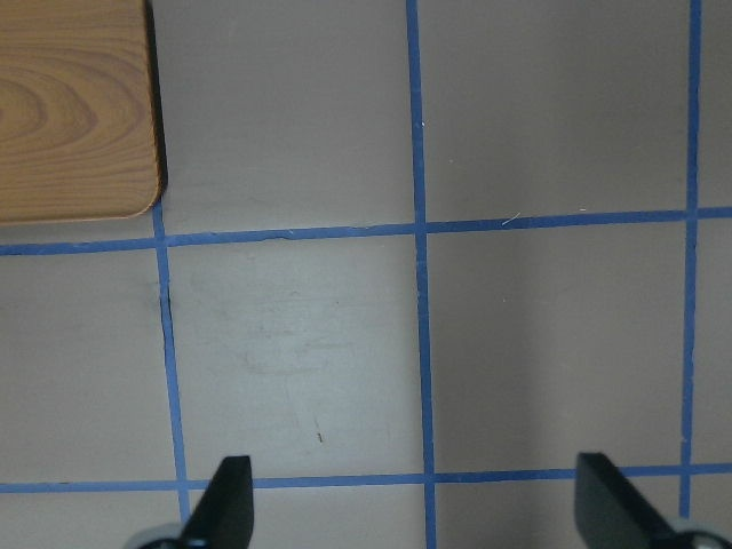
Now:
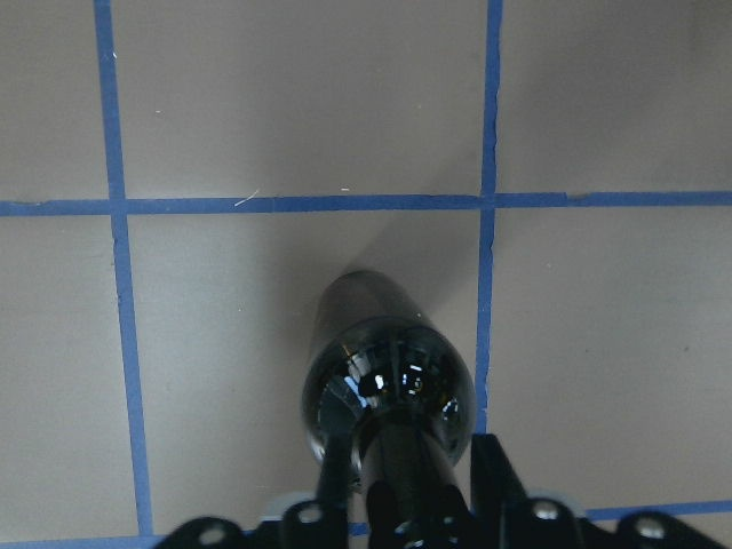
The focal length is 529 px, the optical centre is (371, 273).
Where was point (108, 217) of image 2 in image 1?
[413, 236]
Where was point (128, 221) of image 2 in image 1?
[427, 238]
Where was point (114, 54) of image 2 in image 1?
[423, 123]
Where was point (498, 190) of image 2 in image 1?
[699, 205]
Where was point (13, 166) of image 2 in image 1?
[351, 203]
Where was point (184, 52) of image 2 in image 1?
[470, 119]
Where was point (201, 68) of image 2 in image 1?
[482, 129]
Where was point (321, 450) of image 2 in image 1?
moved
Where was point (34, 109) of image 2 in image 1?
[368, 163]
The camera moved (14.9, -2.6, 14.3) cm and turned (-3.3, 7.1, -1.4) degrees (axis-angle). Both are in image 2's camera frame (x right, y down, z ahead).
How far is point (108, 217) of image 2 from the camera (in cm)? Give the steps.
Same point in image 1: (413, 236)
Lens distortion: small
Corrected for the turn = (413, 236) rotated by (3.3, -7.1, 1.4) degrees = (349, 206)
Parallax in x = 349 - 108 = 241 px
Pixels from centre = 349 - 371 = -22 px
Depth = (focal length * move right - pixels from centre * move ahead) / parallax = (529 * 14.9 - (-22) * 14.3) / 241 = (7882.1 - (-314.6)) / 241 = 8196.7 / 241 = 34.0 cm
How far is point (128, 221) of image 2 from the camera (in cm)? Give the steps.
Same point in image 1: (427, 238)
Lens distortion: small
Corrected for the turn = (427, 238) rotated by (3.3, -7.1, 1.4) degrees = (363, 208)
Parallax in x = 363 - 128 = 235 px
Pixels from centre = 363 - 371 = -8 px
Depth = (focal length * move right - pixels from centre * move ahead) / parallax = (529 * 14.9 - (-8) * 14.3) / 235 = (7882.1 - (-114.4)) / 235 = 7996.5 / 235 = 34.0 cm
